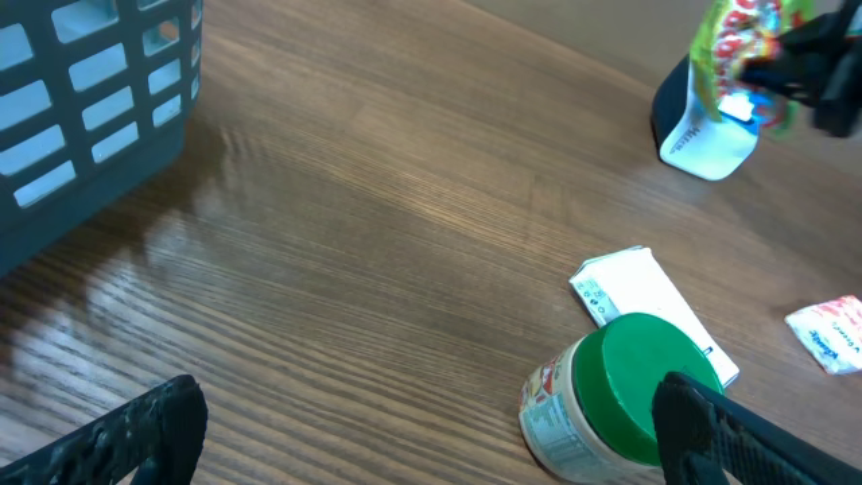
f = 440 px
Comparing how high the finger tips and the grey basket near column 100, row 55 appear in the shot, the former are lower.
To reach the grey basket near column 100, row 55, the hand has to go left.
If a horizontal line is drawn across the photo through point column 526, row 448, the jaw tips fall above it.
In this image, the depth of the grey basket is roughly 0.174 m.
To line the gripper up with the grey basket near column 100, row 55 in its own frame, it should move 0.133 m to the left and 0.063 m up.
